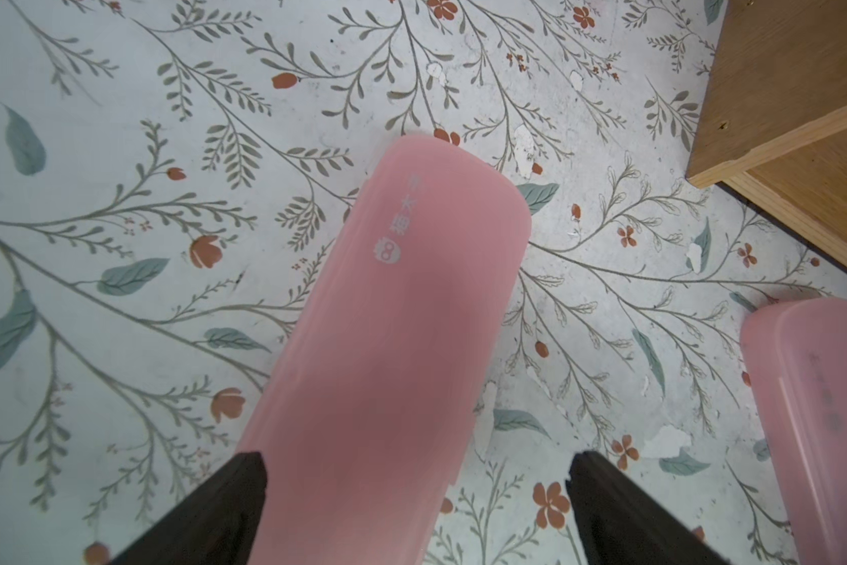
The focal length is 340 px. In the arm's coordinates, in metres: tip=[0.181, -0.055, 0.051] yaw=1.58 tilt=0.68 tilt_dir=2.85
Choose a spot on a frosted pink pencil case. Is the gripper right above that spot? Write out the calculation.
Frosted pink pencil case: pixel (360, 425)
Spot straight below the gripper: (403, 433)
Offset right in the image ~ -0.017 m
Offset up in the image ~ 0.004 m
Image right, in the arm's axes = (cos(yaw), sin(yaw)) = (cos(1.58), sin(1.58)) = (-0.009, 1.000)
Image up, in the arm's axes = (-sin(yaw), cos(yaw)) = (-1.000, -0.009)
Move = offset right * image right + offset up * image up = -0.017 * (-0.009, 1.000) + 0.004 * (-1.000, -0.009) = (-0.004, -0.017) m
New position = tip + move = (0.181, -0.055) + (-0.004, -0.017) = (0.177, -0.072) m
Length of the move = sqrt((-0.004)**2 + (-0.017)**2) = 0.017 m
Lined up (within 0.02 m)? 0.017 < 0.02, so yes
